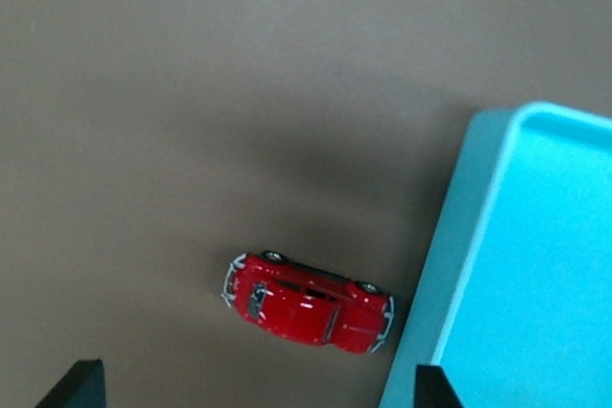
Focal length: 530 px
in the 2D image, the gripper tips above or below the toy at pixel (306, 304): below
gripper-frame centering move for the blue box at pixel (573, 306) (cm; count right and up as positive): +20, -5
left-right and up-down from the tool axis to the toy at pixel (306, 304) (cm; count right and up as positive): +2, -4
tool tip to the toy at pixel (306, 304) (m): 0.17
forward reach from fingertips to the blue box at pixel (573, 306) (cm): 19
